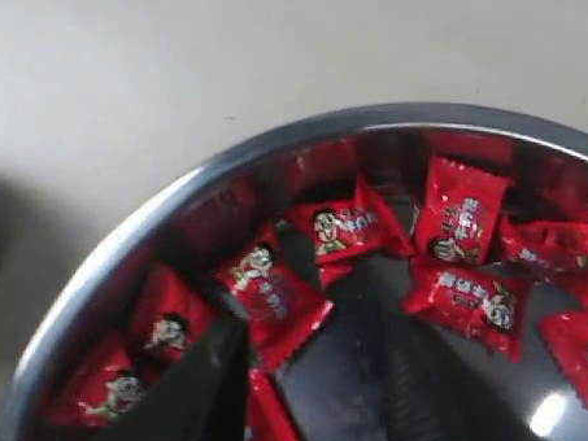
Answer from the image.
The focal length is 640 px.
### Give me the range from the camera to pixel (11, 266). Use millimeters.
The camera is 227 mm from pixel (11, 266).

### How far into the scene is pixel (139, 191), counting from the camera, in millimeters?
It's 228 mm away.

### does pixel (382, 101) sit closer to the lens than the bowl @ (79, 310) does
no

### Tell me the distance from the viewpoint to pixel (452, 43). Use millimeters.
Pixel (452, 43) sits about 223 mm away.

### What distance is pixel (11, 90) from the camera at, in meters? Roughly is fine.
The depth is 0.24 m.

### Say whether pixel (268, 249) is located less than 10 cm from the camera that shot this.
no

